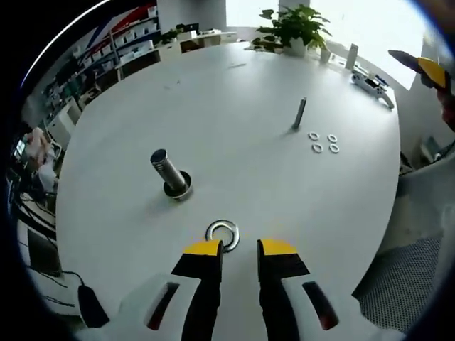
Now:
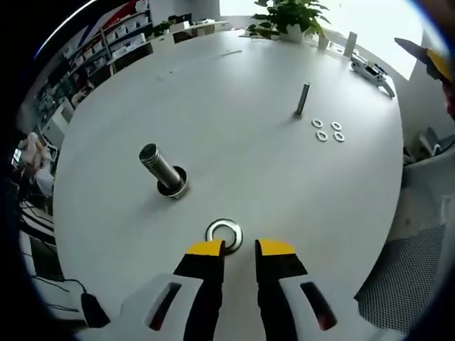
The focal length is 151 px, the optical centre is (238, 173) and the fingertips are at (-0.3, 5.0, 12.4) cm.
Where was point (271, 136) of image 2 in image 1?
[270, 147]
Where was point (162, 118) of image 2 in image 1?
[169, 125]
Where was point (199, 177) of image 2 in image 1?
[202, 182]
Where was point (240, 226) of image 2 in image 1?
[238, 227]
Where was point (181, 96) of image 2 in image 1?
[188, 106]
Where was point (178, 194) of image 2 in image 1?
[183, 196]
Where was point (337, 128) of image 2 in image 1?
[333, 141]
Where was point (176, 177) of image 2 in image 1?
[181, 180]
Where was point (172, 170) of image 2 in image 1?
[178, 173]
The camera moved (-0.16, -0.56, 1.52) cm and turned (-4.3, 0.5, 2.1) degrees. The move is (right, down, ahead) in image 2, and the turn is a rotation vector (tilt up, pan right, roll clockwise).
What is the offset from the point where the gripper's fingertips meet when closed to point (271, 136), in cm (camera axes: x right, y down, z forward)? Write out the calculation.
In image 1: (270, 147)
Lens distortion: small
With the camera's turn undone = (270, 147) rotated by (4.3, -0.5, -2.1) degrees = (268, 134)
Shift in x = 268 - 271 = -3 px, too small to triangulate
Depth ≈ 19.1 cm
Right of the camera ≈ 4.4 cm
Down from the camera ≈ -4.9 cm
From the fingertips = (right, down, depth) - fingertips = (4.4, -4.9, 19.1) - (-0.3, 5.0, 12.4) = (4.7, -9.9, 6.7) cm
Would the fingertips close on that exact spot? no
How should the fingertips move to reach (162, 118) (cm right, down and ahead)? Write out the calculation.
In image 1: (169, 125)
Lens distortion: too large to triangulate
Depth ≈ 22.0 cm
Right of the camera ≈ -12.9 cm
Down from the camera ≈ -9.4 cm
From the fingertips = (right, down, depth) - fingertips = (-12.9, -9.4, 22.0) - (-0.3, 5.0, 12.4) = (-12.6, -14.4, 9.6) cm
Would the fingertips close on that exact spot? no
